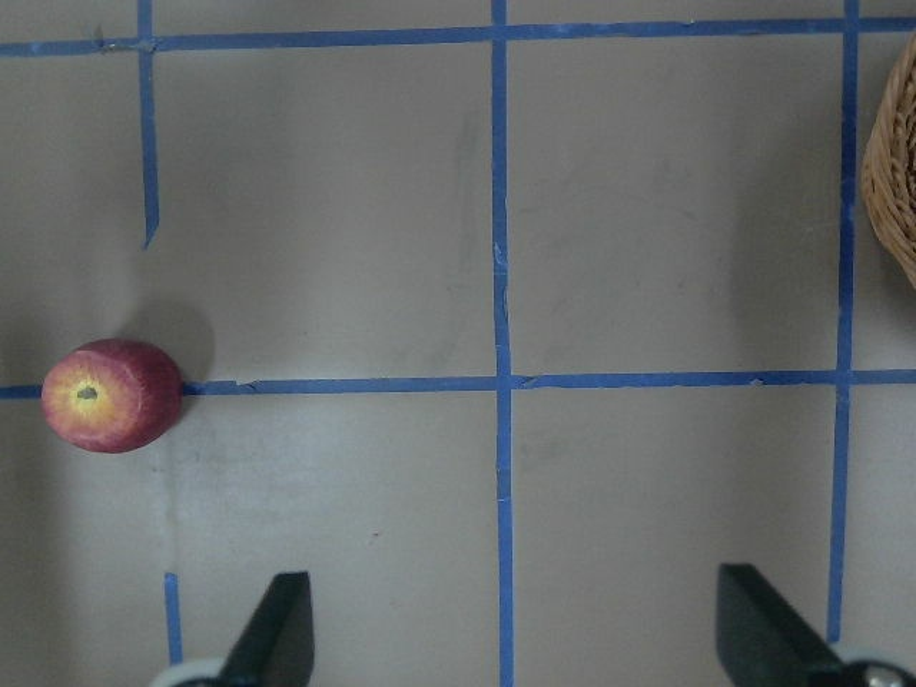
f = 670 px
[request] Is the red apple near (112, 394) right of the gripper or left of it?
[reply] left
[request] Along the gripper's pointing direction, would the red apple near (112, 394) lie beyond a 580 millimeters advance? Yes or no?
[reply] no
